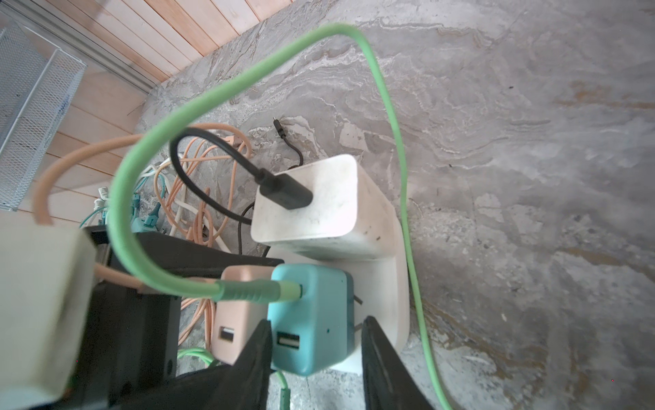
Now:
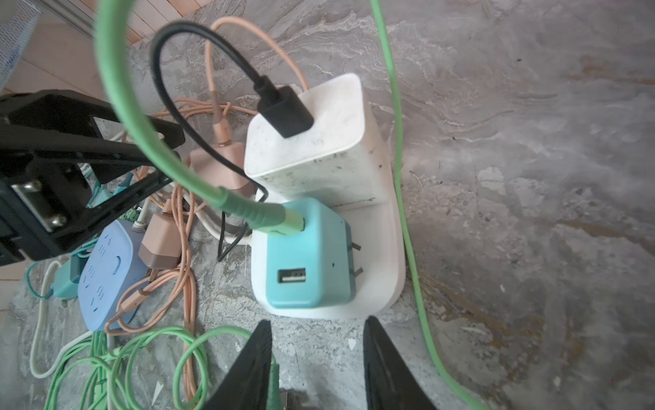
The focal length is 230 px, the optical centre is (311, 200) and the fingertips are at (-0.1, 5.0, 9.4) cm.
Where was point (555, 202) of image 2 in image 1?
[553, 229]
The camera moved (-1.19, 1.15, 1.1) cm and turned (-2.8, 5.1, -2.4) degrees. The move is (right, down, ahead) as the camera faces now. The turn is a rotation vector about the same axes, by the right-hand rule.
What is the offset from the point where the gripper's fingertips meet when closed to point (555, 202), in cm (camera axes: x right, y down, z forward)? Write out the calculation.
Same point in image 1: (553, 229)
Lens distortion: small
With the camera's turn undone = (553, 229) rotated by (2.8, -5.1, 2.4) degrees = (511, 225)
Parallax in x = 511 - 555 = -44 px
Pixels from centre = 511 - 311 = 200 px
Depth = (focal length * move right - pixels from centre * move ahead) / parallax = (230 * (-1.19) - 200 * 1.1) / (-44) = (-273.7 - 220) / (-44) = -493.7 / (-44) = 11.2 cm
Right of the camera = (x - centre x) * depth / focal length = (555 - 311) * 11.2 / 230 = 11.9 cm
Down from the camera = (y - centre y) * depth / focal length = (202 - 200) * 11.2 / 230 = 0.1 cm
From the fingertips = (right, down, depth) - fingertips = (11.9, 0.1, 11.2) - (-0.1, 5.0, 9.4) = (12.0, -4.9, 1.8) cm
Would closing now pinch that exact spot? no
